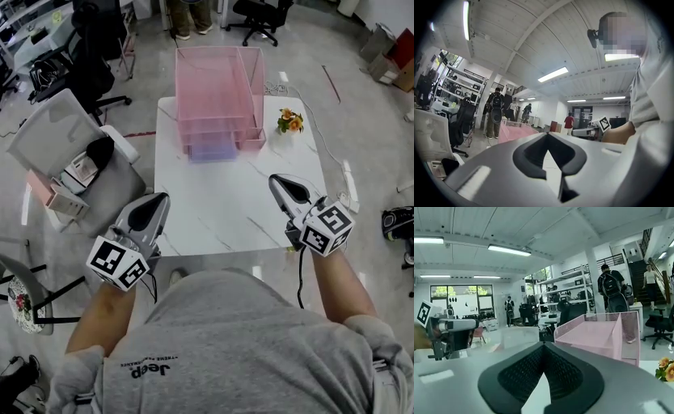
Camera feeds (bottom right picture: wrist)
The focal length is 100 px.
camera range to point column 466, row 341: 0.26 metres
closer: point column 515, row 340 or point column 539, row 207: point column 515, row 340
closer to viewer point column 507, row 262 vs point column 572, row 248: point column 572, row 248
